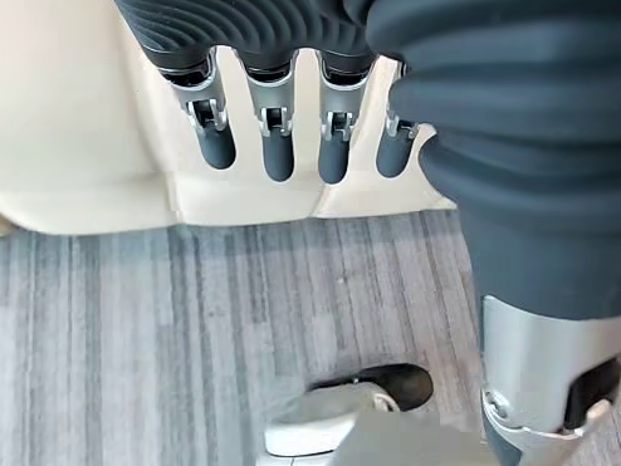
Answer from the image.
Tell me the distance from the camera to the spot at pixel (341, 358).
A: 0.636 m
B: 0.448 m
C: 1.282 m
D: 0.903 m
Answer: A: 0.636 m
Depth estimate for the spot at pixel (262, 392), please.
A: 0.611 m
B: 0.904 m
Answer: A: 0.611 m
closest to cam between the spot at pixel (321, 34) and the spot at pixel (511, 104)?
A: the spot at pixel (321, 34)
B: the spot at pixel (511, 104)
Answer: B: the spot at pixel (511, 104)
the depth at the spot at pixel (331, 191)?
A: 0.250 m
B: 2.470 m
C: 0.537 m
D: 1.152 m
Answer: C: 0.537 m
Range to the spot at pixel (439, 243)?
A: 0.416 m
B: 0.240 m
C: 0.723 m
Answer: C: 0.723 m
